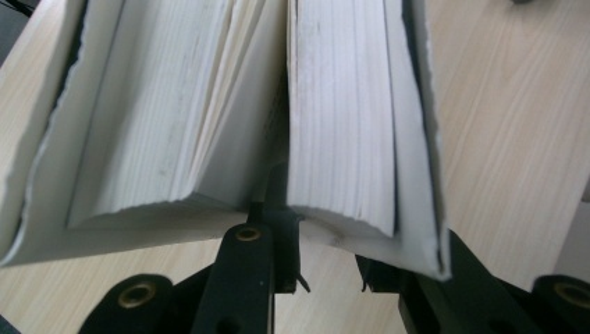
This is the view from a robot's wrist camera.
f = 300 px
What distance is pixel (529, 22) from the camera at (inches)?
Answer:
9.3 in.
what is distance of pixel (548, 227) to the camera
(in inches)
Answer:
8.1 in.
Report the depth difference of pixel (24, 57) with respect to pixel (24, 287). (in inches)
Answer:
2.6 in.
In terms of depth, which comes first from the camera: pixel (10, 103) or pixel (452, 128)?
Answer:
Pixel (452, 128).
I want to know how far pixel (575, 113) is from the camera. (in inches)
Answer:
8.5 in.
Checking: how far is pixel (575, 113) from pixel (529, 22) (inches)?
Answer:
3.1 in.
